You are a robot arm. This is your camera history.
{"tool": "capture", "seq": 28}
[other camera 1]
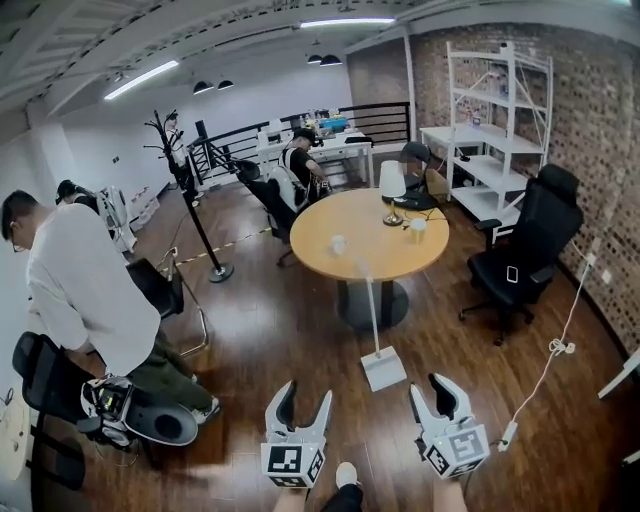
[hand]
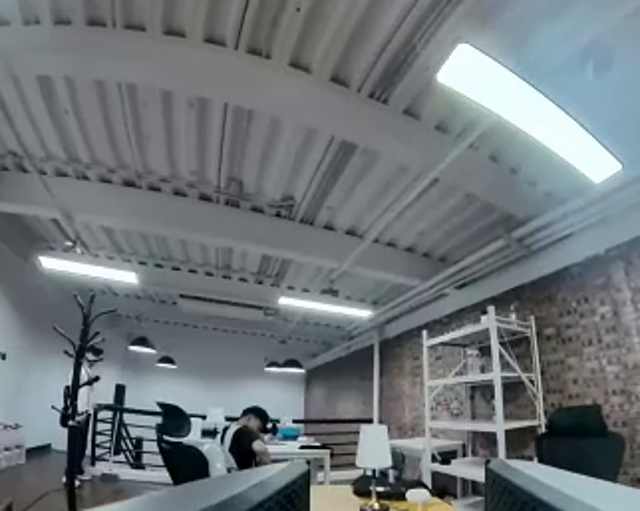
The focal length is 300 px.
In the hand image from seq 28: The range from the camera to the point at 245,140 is 2.2 m.
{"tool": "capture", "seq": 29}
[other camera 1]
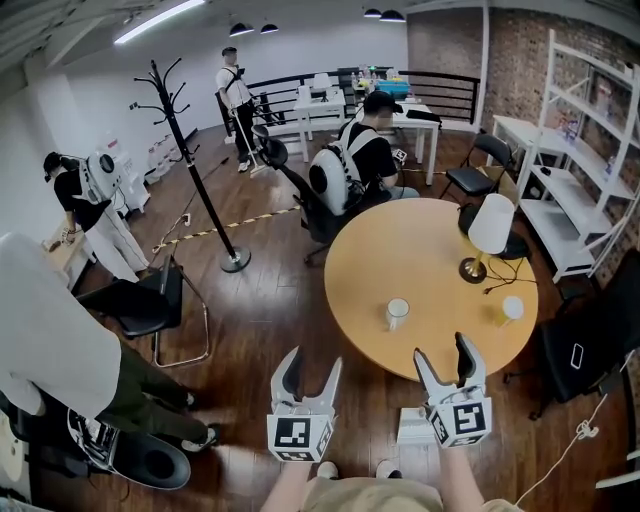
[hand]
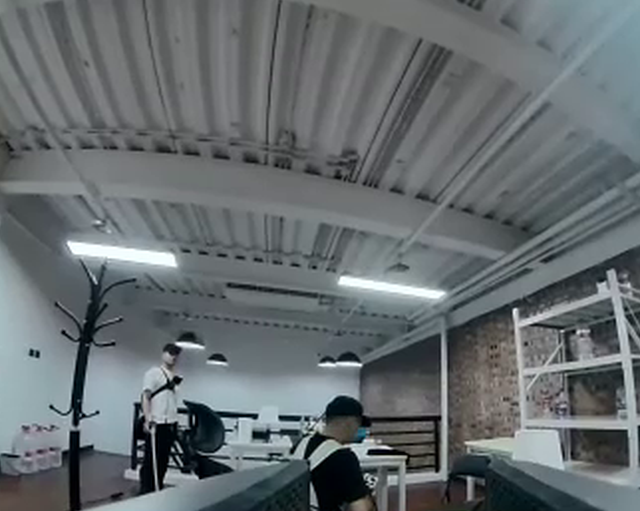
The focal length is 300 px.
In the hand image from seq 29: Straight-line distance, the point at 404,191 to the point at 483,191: 0.7 m.
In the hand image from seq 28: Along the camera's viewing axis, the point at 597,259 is 1.8 m out.
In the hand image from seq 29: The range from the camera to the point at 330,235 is 3.3 m.
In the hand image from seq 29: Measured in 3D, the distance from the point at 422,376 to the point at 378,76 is 4.3 m.
